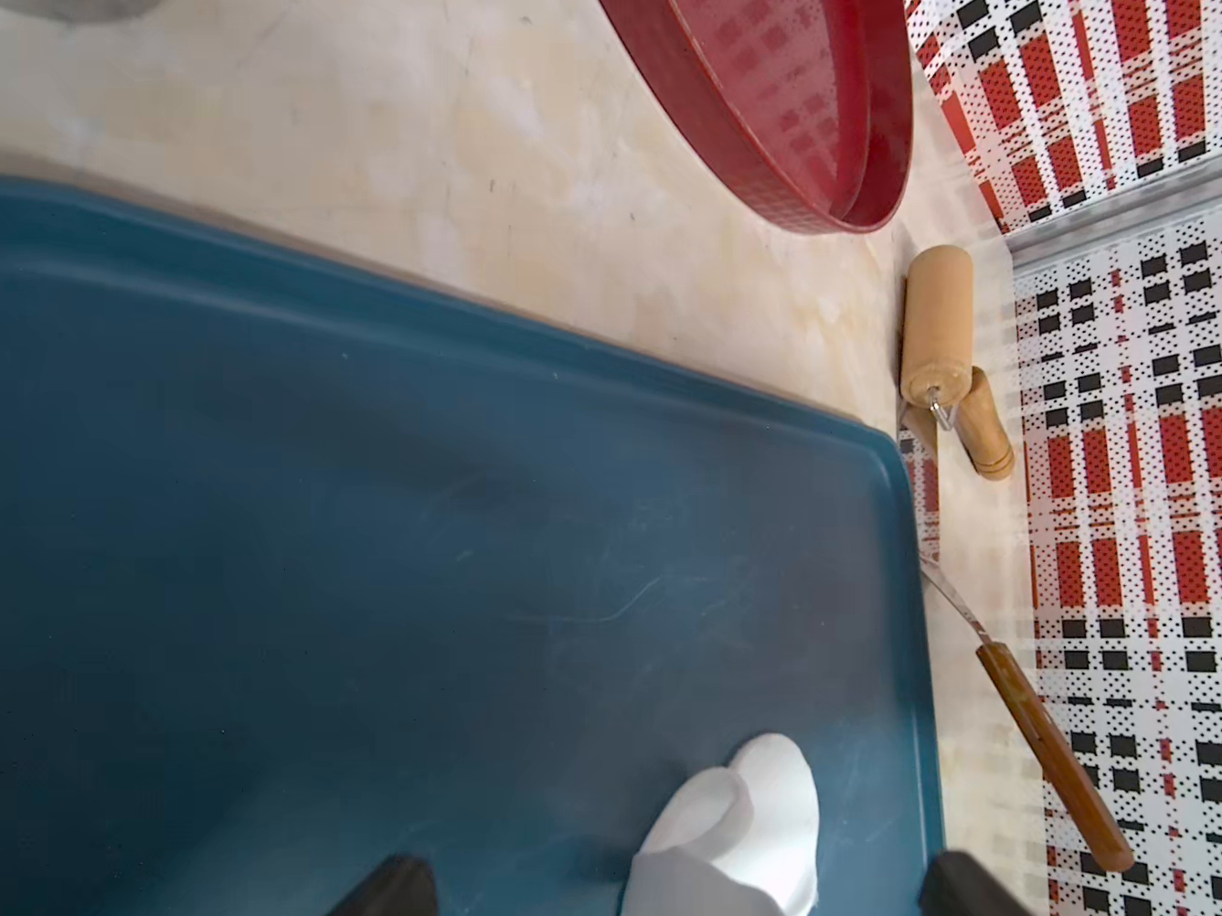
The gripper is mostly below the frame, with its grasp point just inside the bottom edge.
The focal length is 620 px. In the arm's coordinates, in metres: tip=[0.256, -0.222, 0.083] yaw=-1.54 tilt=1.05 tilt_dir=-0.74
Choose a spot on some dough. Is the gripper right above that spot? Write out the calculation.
Dough: at (774, 825)
Where the gripper would land: (448, 827)
Error right in the picture ≈ 0.127 m
Error up in the picture ≈ -0.019 m
Picture right, in the arm's axes = (cos(yaw), sin(yaw)) = (cos(-1.54), sin(-1.54)) = (0.031, -1.000)
Picture up, in the arm's axes = (-sin(yaw), cos(yaw)) = (1.000, 0.031)
Move = error right × picture right + error up × picture up = 0.127 × (0.031, -1.000) + (-0.019) × (1.000, 0.031) = (-0.015, -0.128) m
Target = tip + move = (0.256, -0.222) + (-0.015, -0.128) = (0.241, -0.350) m
Length of the move = √((-0.015)² + (-0.128)²) = 0.129 m
Lined up (within 0.02 m)? 0.129 ≥ 0.02, so no
